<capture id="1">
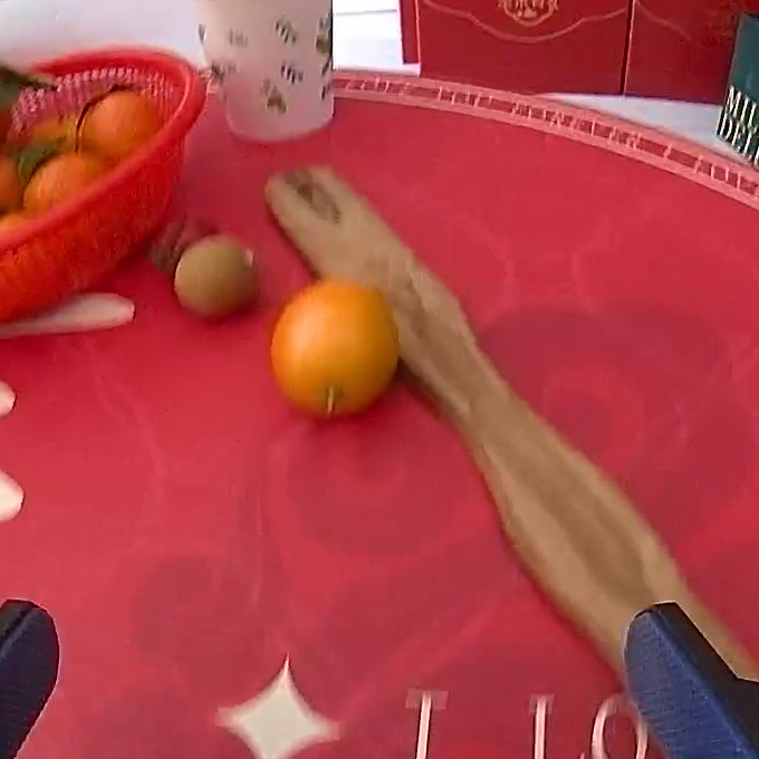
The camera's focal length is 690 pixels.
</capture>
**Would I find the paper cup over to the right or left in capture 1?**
left

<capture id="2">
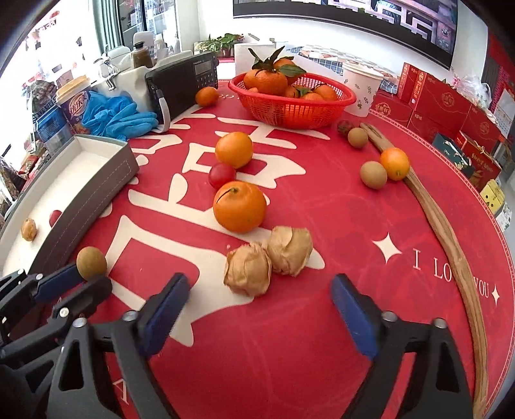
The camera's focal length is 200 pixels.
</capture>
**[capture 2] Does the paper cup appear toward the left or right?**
right

